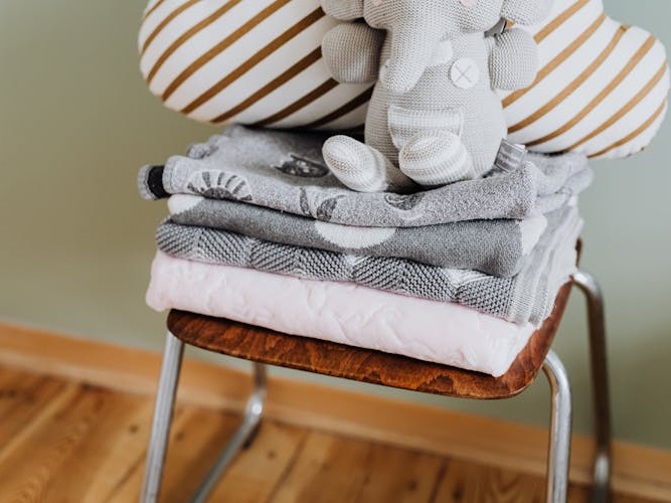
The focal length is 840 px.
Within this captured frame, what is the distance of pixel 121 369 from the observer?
139cm

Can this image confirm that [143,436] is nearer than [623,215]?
No

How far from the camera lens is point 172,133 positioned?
1.19 meters

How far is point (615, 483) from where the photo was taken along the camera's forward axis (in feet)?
3.87

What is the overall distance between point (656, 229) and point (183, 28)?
62 cm

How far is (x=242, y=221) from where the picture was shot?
2.35 ft

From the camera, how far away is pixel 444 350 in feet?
2.21

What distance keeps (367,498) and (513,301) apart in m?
0.60

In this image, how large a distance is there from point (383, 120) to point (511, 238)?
6.6 inches

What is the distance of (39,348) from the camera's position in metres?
1.43

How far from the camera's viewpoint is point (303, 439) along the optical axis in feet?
4.23

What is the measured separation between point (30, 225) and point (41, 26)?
324 millimetres

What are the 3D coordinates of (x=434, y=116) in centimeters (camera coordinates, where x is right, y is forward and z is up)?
(8, 71, 12)

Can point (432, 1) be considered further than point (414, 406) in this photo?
No

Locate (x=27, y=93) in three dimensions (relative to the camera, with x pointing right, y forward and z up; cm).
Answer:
(-45, 123, 23)

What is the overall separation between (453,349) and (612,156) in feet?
1.02

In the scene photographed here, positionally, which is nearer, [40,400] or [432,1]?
[432,1]

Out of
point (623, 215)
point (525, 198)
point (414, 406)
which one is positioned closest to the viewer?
point (525, 198)

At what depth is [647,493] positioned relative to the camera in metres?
1.17

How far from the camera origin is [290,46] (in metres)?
0.80

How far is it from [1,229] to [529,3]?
3.18 ft

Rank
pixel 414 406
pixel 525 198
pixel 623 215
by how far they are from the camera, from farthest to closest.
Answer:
pixel 414 406 → pixel 623 215 → pixel 525 198

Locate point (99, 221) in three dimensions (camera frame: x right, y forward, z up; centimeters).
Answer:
(-36, 129, 5)
